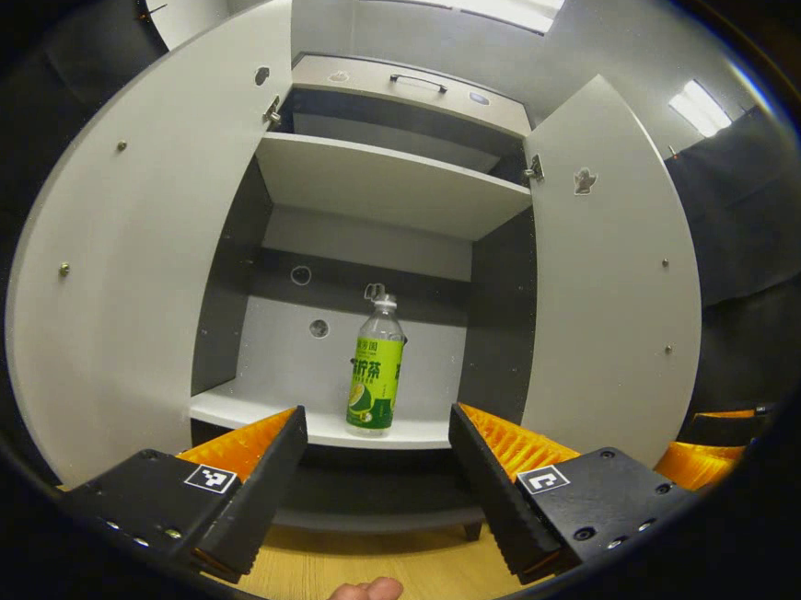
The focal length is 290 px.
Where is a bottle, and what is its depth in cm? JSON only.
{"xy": [376, 366], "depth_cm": 33.2}
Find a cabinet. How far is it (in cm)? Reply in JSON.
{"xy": [391, 185], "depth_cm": 47.7}
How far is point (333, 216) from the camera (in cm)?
60.6
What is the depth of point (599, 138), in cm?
27.0
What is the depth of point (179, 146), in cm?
17.3
